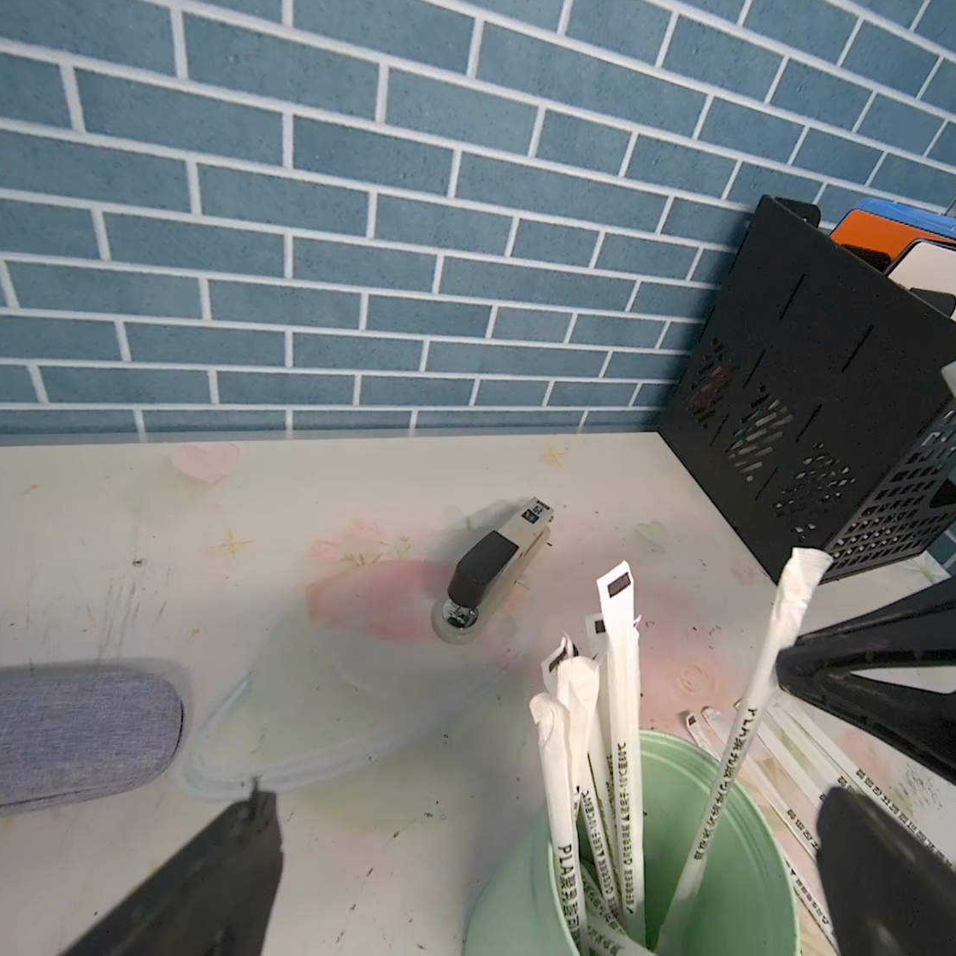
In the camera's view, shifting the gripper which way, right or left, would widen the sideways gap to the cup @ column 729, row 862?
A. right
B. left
B

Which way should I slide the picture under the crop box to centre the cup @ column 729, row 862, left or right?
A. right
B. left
B

